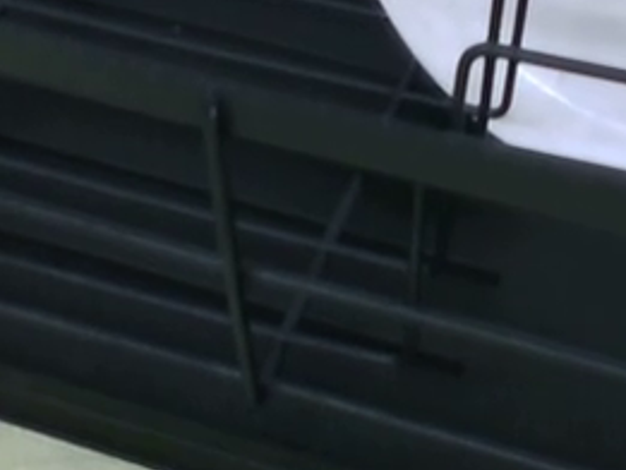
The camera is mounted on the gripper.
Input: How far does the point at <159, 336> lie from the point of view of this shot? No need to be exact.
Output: ~15in
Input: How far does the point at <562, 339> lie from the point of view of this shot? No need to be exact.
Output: ~15in
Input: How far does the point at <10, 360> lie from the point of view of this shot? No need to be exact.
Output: ~15in
